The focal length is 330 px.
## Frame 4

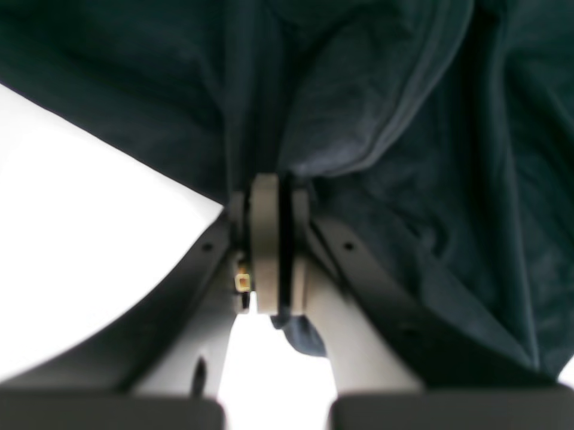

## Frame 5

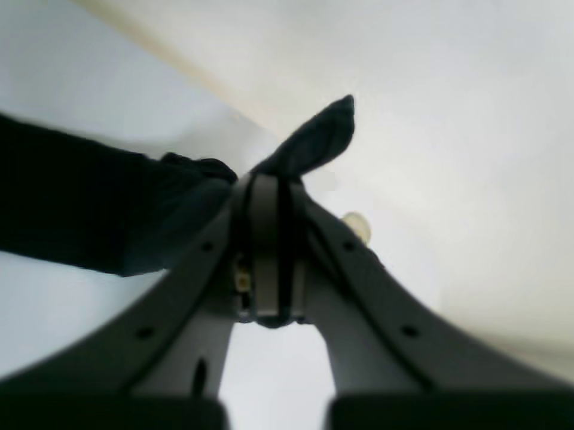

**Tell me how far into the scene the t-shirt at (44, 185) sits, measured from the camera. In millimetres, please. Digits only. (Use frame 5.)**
391

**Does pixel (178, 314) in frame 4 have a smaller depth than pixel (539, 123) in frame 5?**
yes

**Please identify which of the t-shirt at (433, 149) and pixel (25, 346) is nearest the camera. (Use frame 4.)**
t-shirt at (433, 149)

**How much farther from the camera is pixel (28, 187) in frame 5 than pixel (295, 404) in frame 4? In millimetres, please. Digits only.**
169

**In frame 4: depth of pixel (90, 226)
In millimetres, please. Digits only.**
205

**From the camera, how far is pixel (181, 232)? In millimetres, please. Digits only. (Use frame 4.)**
206

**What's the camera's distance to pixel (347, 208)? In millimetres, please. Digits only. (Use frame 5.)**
621

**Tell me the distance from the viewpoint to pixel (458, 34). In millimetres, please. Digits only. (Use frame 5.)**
417

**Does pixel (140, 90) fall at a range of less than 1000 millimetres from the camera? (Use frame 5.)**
yes

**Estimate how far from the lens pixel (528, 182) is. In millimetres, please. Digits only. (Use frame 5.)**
578

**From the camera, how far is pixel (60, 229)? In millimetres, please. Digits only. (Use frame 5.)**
390

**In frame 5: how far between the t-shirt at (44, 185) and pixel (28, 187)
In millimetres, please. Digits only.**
16

